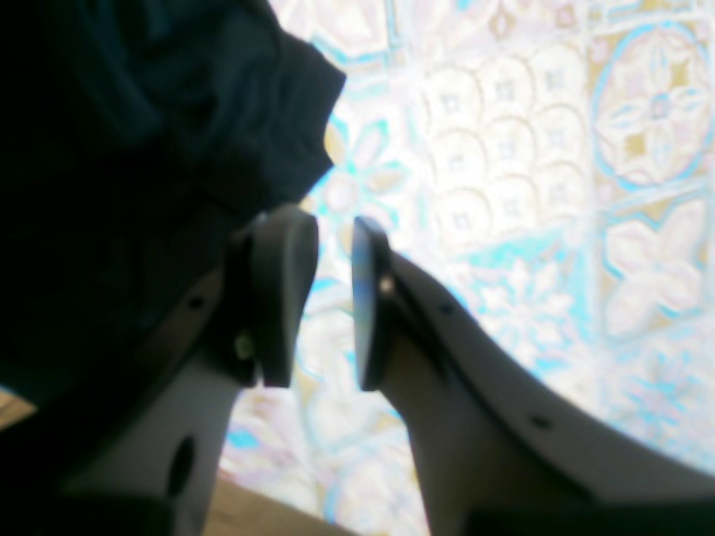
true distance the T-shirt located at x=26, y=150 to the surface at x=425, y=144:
0.175 metres
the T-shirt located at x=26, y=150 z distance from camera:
0.151 metres
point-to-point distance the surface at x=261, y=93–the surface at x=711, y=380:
0.339 metres
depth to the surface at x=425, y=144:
0.204 metres
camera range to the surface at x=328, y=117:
0.187 metres
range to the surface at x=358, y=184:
0.198 metres
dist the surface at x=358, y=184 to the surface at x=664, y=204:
0.185 metres
